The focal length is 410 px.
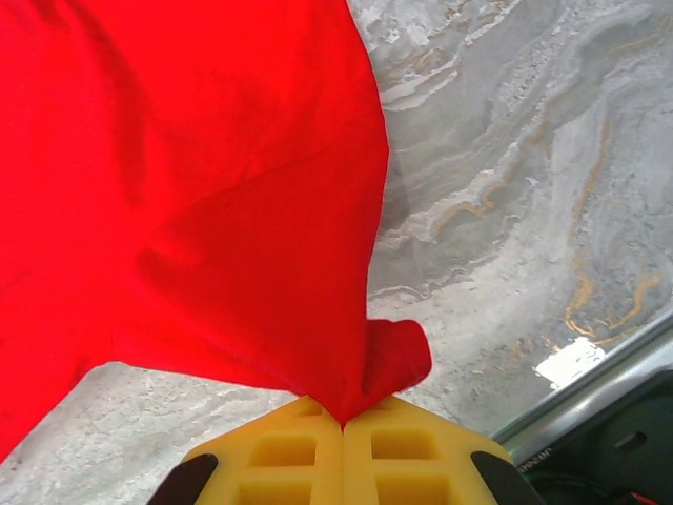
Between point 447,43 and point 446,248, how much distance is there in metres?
0.122

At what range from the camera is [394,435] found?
7.2 cm

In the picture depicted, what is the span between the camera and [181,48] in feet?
0.879

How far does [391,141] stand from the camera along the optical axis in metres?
0.247

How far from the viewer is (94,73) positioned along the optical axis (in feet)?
0.902

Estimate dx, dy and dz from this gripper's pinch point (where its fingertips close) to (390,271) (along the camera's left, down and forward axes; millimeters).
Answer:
(-30, -24, 150)

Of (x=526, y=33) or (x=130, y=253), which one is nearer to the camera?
(x=526, y=33)

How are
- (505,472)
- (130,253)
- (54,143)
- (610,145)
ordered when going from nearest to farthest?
(505,472), (610,145), (130,253), (54,143)

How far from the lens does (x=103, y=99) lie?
273mm

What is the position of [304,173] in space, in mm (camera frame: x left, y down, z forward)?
(20, -48, 248)

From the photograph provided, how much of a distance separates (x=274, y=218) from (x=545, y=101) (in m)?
0.166

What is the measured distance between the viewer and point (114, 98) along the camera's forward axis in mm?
273

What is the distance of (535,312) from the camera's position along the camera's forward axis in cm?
22.4

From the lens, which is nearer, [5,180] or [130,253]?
[130,253]

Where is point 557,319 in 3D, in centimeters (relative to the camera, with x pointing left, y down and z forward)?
(-11.9, 3.6, 22.1)

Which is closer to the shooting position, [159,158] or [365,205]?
[365,205]

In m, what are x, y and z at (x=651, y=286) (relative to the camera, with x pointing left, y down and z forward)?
(-0.163, 0.017, 0.211)

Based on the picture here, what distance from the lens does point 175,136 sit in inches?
10.51

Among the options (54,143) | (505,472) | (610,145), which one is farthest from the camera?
(54,143)

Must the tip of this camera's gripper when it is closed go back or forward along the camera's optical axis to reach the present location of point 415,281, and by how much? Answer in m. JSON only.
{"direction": "forward", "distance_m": 0.146}

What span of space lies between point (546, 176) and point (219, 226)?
0.189 m

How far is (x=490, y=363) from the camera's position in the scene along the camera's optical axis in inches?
8.97

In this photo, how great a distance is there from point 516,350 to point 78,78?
0.334m

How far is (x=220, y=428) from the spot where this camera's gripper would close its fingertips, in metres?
0.203

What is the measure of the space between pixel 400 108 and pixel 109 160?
192 millimetres

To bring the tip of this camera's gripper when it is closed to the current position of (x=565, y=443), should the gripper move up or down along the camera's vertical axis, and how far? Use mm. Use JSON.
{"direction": "down", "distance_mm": 65}

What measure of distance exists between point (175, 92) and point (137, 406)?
0.702 feet
